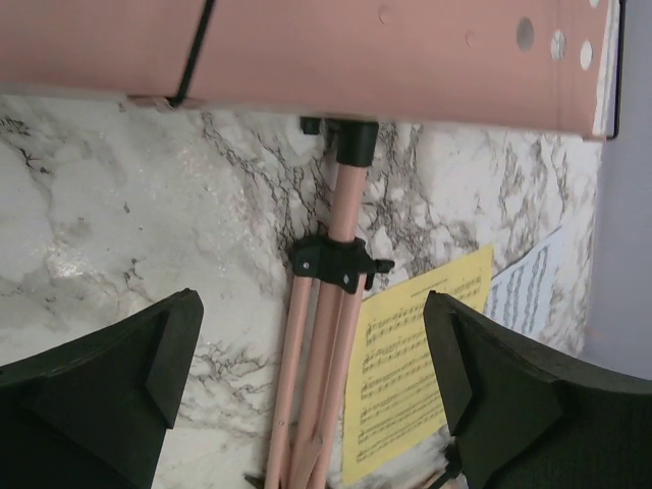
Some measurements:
Which way would you flick the yellow sheet-music page at (392,399), right or left from the camera's view, to shrink its gap to the pink leg at (277,463)?
[A] right [B] left
B

In the camera view, does sliding the yellow sheet-music page at (392,399) away from the pink leg at (277,463) mean moving it right or left?
[A] left [B] right
B

